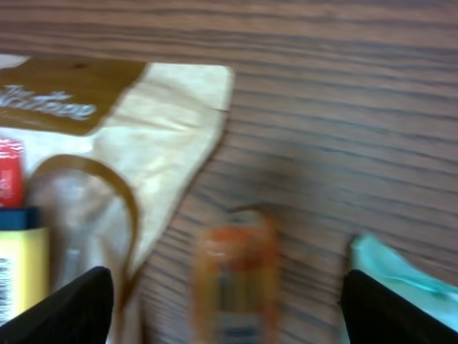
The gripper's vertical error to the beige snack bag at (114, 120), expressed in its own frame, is 3.8 cm up.
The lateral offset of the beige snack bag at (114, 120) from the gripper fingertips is 4.6 cm left.
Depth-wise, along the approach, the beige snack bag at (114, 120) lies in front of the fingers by 4.9 cm.
